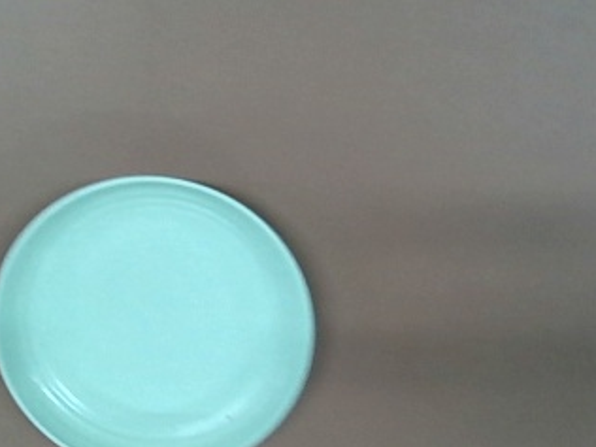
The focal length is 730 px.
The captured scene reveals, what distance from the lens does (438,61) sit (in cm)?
44.9

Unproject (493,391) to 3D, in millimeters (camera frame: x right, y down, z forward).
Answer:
(131, 114, 495)

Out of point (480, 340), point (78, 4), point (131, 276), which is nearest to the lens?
point (78, 4)

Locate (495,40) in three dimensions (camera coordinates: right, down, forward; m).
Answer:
(0.116, -0.108, 0.449)

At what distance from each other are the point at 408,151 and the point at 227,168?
112 mm

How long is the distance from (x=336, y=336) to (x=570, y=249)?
0.160 metres

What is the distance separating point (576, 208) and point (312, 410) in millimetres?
215

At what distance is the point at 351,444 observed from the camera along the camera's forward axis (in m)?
0.496

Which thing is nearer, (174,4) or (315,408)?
(174,4)

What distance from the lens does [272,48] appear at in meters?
0.440

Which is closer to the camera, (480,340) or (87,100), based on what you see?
(87,100)

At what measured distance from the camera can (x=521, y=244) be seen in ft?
1.560

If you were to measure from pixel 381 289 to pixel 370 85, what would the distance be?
12.8 centimetres

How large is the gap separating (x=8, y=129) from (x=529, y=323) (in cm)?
35.4

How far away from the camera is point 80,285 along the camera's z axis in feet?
1.493

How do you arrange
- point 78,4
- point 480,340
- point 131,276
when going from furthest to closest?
point 480,340 > point 131,276 > point 78,4

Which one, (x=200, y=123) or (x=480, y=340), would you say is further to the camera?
(x=480, y=340)

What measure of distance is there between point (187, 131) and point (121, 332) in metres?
0.136

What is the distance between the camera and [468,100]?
0.455m

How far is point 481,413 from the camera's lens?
49.7 centimetres

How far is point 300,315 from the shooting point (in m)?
0.454

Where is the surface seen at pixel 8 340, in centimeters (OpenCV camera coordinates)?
(-18.3, 7.4, 44.6)

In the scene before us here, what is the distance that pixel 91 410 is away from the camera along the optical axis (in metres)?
0.471
